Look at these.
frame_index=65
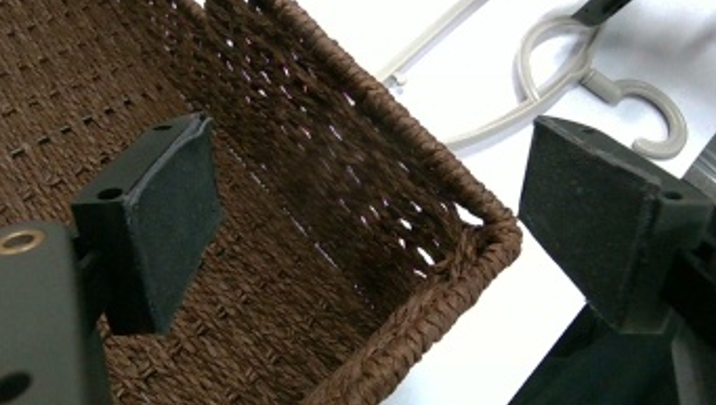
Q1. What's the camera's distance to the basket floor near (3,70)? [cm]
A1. Approx. 24.0 centimeters.

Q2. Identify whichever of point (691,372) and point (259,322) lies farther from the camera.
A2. Point (259,322).

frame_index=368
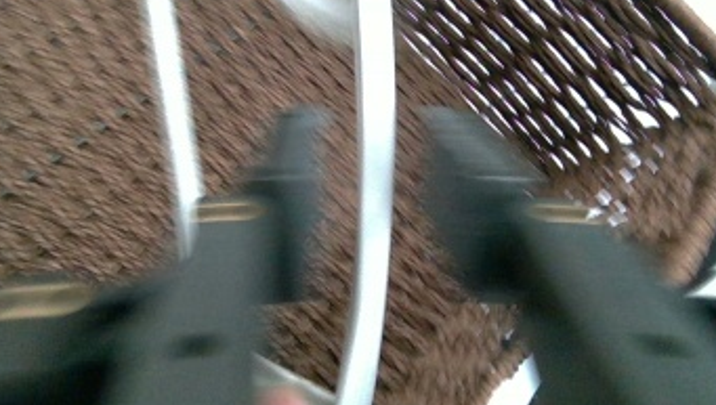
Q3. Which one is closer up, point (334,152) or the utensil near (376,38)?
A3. The utensil near (376,38).

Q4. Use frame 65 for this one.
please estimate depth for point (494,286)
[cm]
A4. Approx. 25.2 centimeters.

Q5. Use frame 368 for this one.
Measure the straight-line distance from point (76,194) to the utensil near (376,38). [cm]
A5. Approx. 15.6 centimeters.

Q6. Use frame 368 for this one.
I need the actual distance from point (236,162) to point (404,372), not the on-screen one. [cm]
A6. Approx. 12.9 centimeters.

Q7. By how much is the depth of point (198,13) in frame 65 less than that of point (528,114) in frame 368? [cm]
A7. 6.1 centimeters.

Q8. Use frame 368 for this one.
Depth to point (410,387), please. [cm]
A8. Approx. 21.2 centimeters.

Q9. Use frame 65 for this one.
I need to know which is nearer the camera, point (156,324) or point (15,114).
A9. Point (156,324).

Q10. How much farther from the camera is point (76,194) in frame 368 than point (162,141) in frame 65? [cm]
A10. 9.9 centimeters.

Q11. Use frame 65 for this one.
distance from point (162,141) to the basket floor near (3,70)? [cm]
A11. Approx. 22.1 centimeters.

